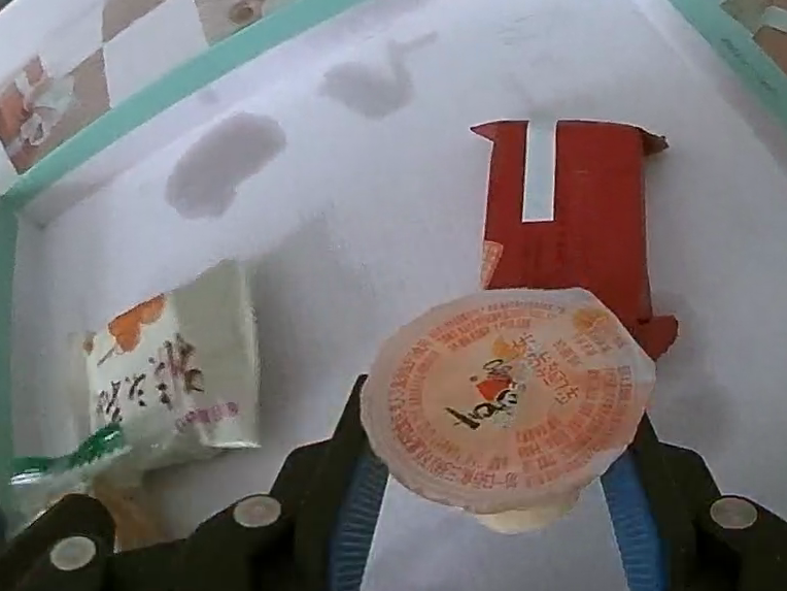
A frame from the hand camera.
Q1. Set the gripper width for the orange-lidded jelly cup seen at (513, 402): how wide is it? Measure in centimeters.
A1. 5 cm

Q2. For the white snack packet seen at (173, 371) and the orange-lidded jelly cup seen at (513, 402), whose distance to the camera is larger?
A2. The white snack packet

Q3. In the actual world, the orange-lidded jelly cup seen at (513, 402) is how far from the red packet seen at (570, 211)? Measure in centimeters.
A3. 7 cm

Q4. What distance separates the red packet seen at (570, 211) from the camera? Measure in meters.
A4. 0.16 m

